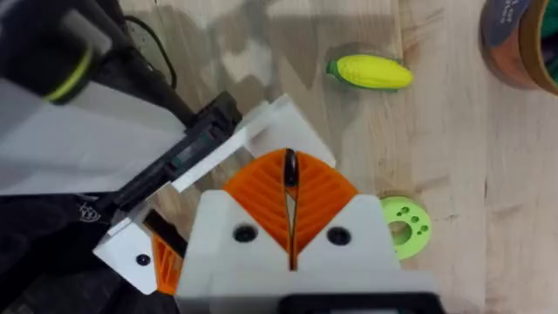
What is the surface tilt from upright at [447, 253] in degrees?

90

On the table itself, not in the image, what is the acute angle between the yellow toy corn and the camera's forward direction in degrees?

86

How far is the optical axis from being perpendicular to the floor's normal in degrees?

69

